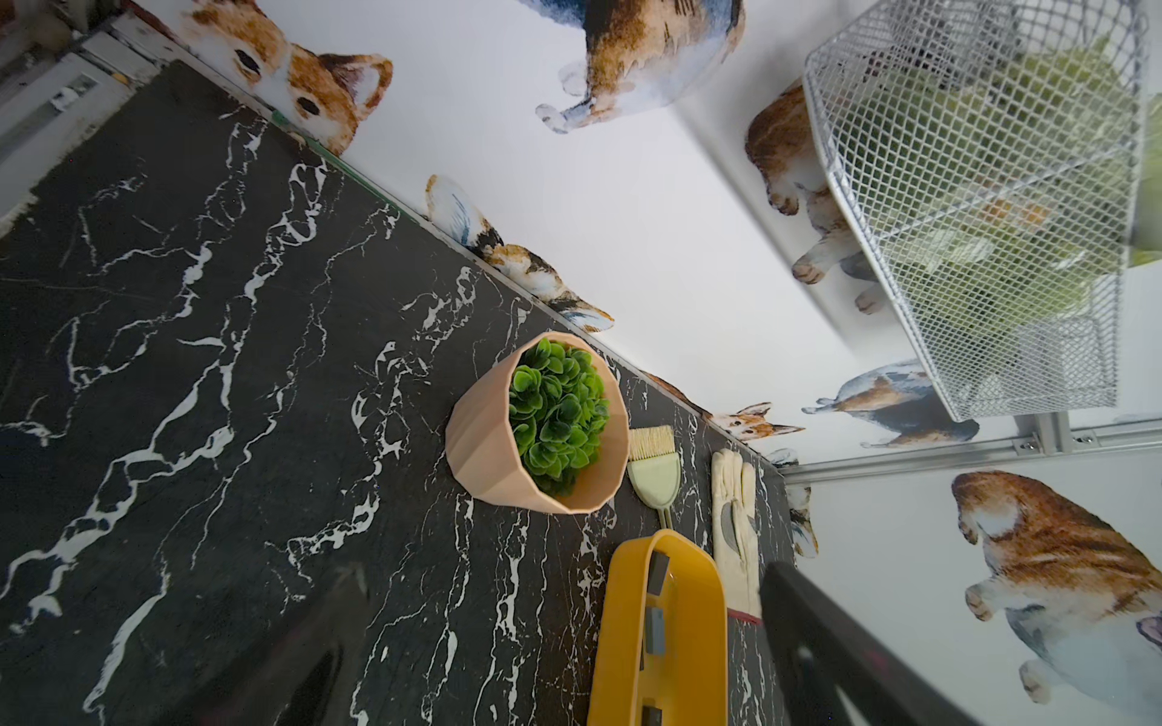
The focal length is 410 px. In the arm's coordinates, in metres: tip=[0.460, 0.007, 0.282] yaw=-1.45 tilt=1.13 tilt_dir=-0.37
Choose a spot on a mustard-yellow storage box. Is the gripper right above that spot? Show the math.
Mustard-yellow storage box: pixel (619, 628)
Spot straight below the gripper: (285, 574)
Offset right in the image ~ 0.291 m
Offset up in the image ~ -0.048 m
Image right, in the arm's axes = (cos(yaw), sin(yaw)) = (cos(-1.45), sin(-1.45)) = (0.121, -0.993)
Image up, in the arm's axes = (-sin(yaw), cos(yaw)) = (0.993, 0.121)
Move = offset right * image right + offset up * image up = 0.291 * (0.121, -0.993) + (-0.048) * (0.993, 0.121) = (-0.012, -0.295) m
New position = tip + move = (0.460, 0.007) + (-0.012, -0.295) = (0.448, -0.288) m
Distance to move = sqrt((-0.012)**2 + (-0.295)**2) = 0.295 m
Lined up (within 0.02 m)? 0.295 >= 0.02, so no
